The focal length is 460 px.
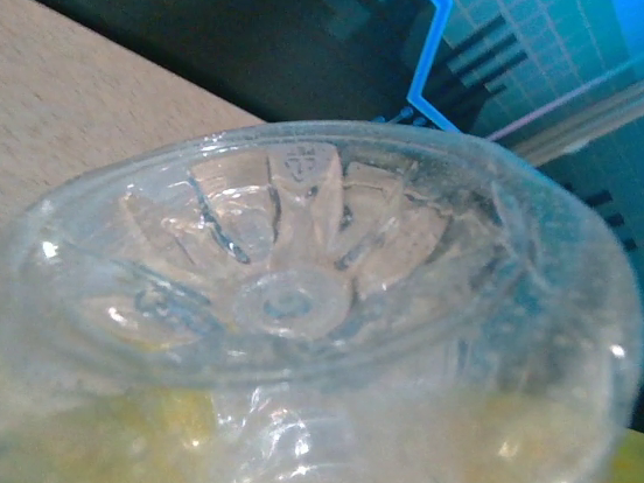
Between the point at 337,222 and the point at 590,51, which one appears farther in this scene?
the point at 590,51

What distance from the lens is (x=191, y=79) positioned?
533mm

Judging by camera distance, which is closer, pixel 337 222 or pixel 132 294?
pixel 132 294

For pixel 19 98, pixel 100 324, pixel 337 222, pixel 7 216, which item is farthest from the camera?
pixel 19 98

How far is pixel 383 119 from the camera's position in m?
0.669

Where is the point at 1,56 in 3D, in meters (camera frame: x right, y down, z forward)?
(-0.252, -0.145, 0.349)

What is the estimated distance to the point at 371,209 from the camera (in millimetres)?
183

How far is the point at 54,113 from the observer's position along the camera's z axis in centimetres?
36.4

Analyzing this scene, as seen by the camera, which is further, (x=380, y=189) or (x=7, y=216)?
(x=7, y=216)

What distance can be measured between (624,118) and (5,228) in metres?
0.829

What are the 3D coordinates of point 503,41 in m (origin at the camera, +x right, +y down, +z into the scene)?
(0.231, -0.255, 0.570)

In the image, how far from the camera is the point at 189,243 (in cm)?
16.7

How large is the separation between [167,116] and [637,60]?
2.168 ft

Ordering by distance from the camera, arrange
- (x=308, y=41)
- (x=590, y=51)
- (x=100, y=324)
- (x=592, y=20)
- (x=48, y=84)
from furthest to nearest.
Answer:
(x=590, y=51) → (x=592, y=20) → (x=308, y=41) → (x=48, y=84) → (x=100, y=324)

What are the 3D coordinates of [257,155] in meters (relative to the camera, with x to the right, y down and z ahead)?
(-0.027, -0.036, 0.190)

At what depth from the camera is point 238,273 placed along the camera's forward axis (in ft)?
0.551

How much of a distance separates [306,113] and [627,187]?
513mm

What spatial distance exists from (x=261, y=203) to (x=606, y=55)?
2.180ft

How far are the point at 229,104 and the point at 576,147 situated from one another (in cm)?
58.1

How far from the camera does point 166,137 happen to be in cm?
45.0

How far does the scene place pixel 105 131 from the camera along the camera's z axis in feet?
1.300

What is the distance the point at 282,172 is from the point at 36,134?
263mm

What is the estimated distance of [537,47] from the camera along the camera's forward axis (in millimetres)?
590
